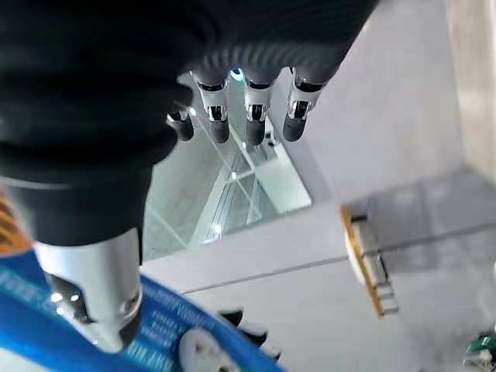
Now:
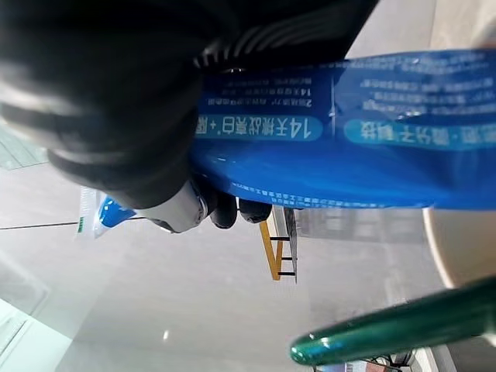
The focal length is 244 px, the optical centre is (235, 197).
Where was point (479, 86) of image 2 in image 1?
out of view
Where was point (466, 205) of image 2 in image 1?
out of view
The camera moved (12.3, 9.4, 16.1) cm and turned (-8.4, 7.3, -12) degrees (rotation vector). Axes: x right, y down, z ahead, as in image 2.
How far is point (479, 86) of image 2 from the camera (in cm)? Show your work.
Same point in image 1: out of view, so can't triangulate
Depth by eye ≈ 7.7 cm
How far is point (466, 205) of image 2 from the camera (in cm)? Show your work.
Same point in image 1: out of view, so can't triangulate
Depth by eye ≈ 8.8 cm
